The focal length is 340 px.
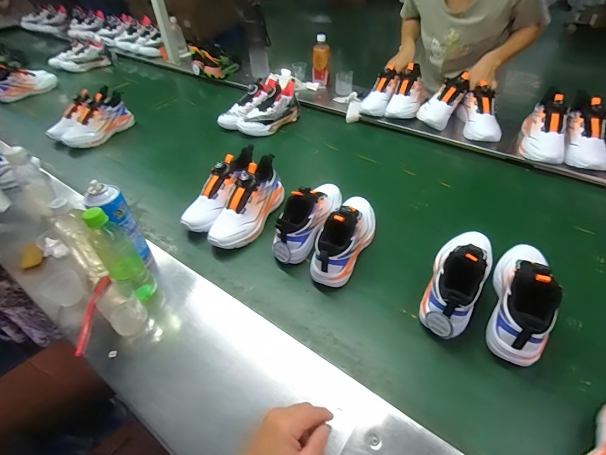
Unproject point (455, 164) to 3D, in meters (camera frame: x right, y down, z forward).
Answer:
(0.480, -0.200, 1.056)

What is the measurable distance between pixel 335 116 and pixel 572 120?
69.3cm

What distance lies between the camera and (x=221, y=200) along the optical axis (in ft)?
2.708

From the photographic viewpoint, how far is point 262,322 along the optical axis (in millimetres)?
642

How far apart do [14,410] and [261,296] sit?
75.7 cm

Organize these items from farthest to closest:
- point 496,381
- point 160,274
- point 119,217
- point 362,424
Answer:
1. point 160,274
2. point 119,217
3. point 496,381
4. point 362,424

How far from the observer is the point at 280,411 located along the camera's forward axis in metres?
0.443

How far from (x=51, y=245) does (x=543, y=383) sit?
1.005 metres

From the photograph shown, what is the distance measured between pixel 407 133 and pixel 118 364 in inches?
40.58

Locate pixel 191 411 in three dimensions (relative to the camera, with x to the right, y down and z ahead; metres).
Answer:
(-0.169, 0.280, 0.509)

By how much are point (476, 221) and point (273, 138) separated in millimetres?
691

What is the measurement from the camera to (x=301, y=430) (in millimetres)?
431

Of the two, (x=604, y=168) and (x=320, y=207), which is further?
(x=604, y=168)

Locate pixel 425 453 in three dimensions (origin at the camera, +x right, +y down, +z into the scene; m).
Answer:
(0.167, 0.307, 0.455)

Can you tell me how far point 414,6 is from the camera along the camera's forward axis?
1165 mm

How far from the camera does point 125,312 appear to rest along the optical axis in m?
0.632

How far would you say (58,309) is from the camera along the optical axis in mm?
653

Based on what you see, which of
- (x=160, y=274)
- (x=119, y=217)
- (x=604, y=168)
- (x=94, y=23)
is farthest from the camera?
(x=94, y=23)

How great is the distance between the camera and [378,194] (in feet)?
3.643

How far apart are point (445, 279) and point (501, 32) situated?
957 millimetres

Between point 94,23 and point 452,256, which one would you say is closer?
point 452,256

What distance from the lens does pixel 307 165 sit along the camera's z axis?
1130mm
